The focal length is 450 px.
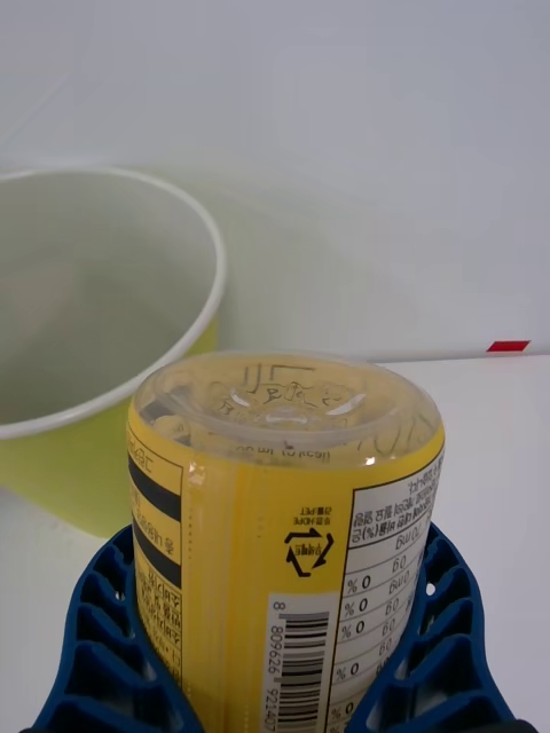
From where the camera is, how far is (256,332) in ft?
1.494

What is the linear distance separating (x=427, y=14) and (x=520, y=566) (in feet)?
1.336

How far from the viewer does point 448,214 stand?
364mm

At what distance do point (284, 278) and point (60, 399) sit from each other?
0.245 metres

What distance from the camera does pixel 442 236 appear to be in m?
0.380

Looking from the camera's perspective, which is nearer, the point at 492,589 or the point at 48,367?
the point at 492,589

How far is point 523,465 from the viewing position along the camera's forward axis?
1.419 ft

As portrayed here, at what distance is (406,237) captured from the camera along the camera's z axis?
378 mm

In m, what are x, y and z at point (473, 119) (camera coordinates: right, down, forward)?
(0.139, -0.171, 0.304)

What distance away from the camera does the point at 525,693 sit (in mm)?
322

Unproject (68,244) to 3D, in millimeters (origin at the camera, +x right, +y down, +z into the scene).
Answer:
(-152, -95, 338)

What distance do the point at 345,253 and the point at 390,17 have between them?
167 mm

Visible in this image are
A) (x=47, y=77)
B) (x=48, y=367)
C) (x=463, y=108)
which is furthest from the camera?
(x=48, y=367)

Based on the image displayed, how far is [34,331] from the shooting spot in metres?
0.386

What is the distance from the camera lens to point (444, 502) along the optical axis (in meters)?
0.409

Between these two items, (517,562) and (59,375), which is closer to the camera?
(517,562)

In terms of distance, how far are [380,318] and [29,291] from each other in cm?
32.0
